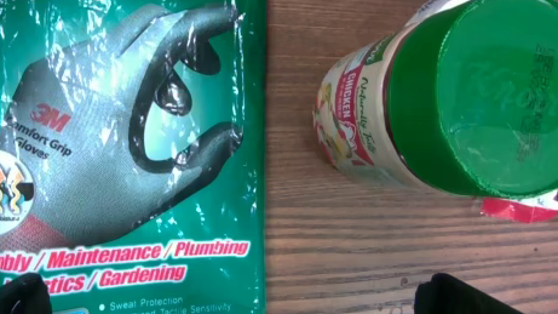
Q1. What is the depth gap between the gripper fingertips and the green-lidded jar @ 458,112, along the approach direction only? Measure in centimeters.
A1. Approx. 4.0 centimetres.

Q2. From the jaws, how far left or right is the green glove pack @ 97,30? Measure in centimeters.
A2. Best guess: 5.6 centimetres to the left.

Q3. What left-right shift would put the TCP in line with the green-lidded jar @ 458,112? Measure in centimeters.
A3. From here, 6.6 centimetres to the right.

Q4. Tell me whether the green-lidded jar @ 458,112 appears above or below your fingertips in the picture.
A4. The green-lidded jar @ 458,112 appears above the fingertips in the picture.

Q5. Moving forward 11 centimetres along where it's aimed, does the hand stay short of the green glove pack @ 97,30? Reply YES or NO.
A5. NO

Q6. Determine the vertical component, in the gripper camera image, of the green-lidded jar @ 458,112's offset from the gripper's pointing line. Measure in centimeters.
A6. 3.2 centimetres up.

